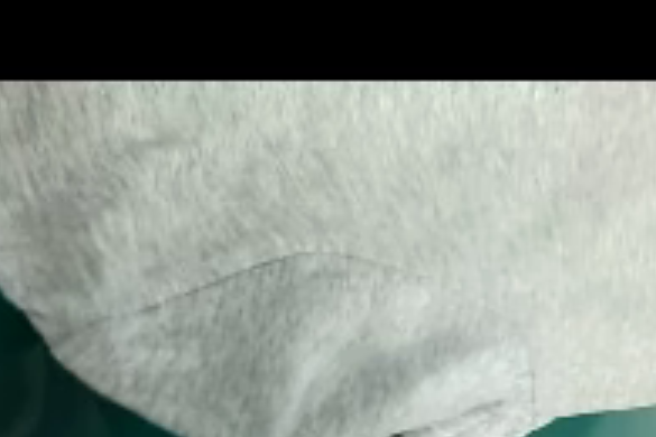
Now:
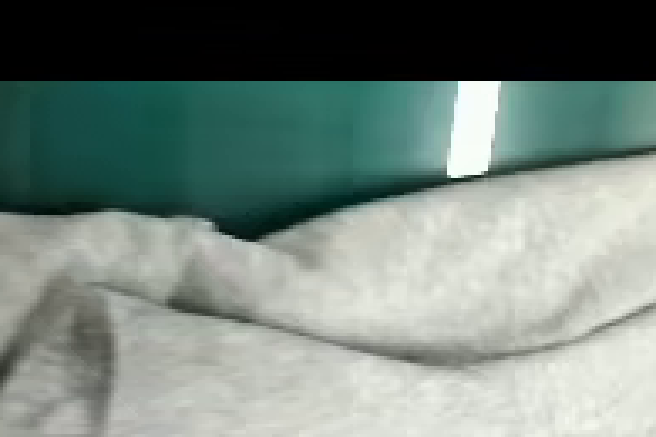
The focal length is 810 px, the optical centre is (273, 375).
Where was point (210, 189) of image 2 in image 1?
out of view
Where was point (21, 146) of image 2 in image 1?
out of view
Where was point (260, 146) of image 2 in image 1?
out of view
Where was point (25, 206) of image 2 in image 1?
out of view
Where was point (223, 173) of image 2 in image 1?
out of view
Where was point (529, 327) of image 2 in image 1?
out of view
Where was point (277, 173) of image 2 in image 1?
out of view
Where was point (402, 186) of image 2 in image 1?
out of view
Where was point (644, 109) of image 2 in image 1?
out of view
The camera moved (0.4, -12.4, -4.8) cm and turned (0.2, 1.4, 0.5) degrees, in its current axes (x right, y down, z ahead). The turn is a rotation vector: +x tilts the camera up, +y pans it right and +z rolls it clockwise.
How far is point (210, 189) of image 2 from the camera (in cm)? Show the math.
In image 1: out of view, so can't triangulate
Estimated depth ≈ 26.9 cm
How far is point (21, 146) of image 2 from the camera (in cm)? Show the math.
In image 1: out of view, so can't triangulate
Estimated depth ≈ 23.8 cm
